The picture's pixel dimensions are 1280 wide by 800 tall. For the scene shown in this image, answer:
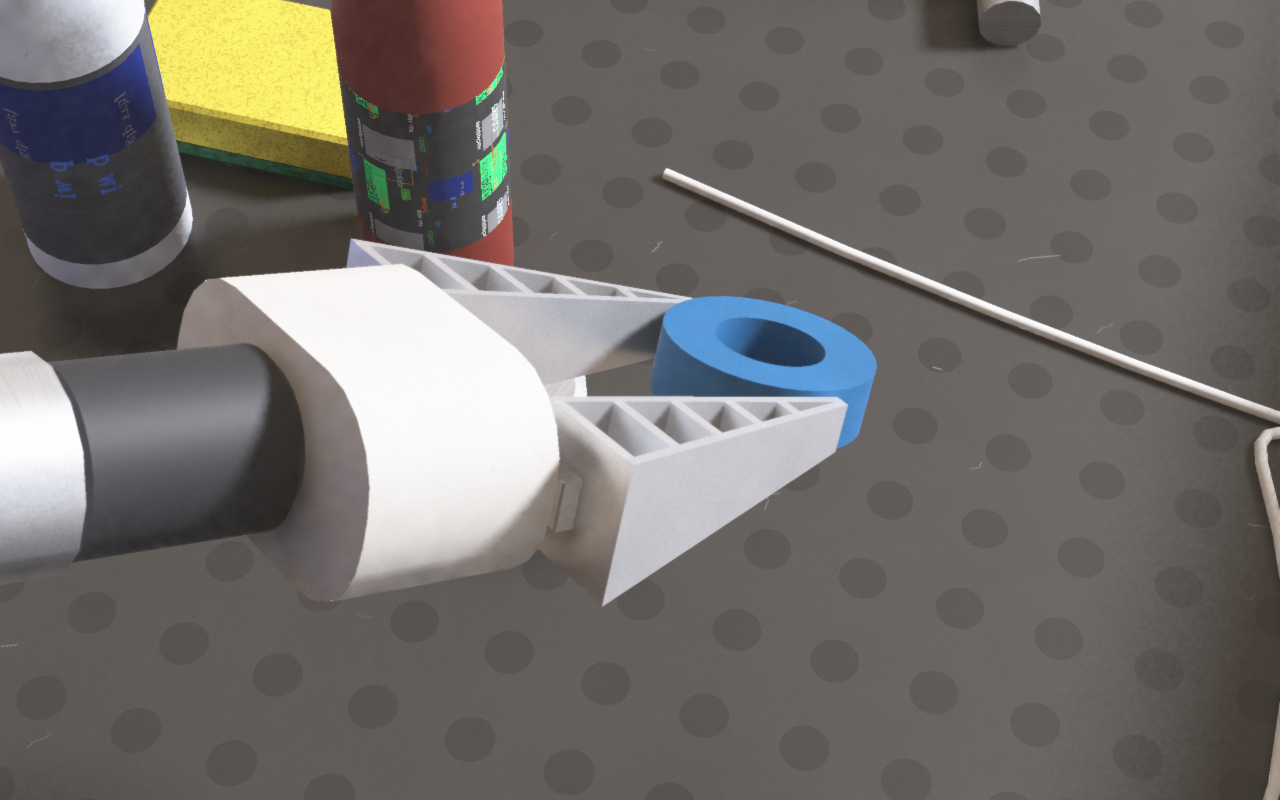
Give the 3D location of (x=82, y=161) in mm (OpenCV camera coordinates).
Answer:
(-206, -88, 783)

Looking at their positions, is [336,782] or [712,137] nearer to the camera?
[336,782]

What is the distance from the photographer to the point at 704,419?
54.3 centimetres

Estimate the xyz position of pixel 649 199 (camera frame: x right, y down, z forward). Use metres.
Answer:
(0.004, -0.083, 0.874)

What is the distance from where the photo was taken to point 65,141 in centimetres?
77.3

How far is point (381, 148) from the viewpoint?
76.2 cm

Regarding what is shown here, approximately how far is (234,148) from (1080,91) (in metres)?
0.361

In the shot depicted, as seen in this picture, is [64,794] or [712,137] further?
[712,137]

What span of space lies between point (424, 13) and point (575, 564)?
27.2 centimetres

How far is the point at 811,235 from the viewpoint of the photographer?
85.9cm

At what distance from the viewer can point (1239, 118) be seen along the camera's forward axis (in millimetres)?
908

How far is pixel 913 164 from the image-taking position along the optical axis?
2.915ft

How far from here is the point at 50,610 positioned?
0.754 m

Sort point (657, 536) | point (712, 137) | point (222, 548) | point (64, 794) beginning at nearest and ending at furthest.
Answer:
point (657, 536), point (64, 794), point (222, 548), point (712, 137)

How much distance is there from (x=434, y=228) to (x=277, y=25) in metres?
0.154

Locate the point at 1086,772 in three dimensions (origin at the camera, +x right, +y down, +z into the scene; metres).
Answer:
(0.152, 0.127, 0.724)

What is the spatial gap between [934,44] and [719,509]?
452 mm

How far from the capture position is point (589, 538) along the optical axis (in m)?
0.503

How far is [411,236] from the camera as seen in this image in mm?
796

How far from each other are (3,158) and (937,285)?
1.192 feet

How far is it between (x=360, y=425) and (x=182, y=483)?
4.1cm

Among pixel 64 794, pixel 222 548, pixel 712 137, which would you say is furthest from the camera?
pixel 712 137
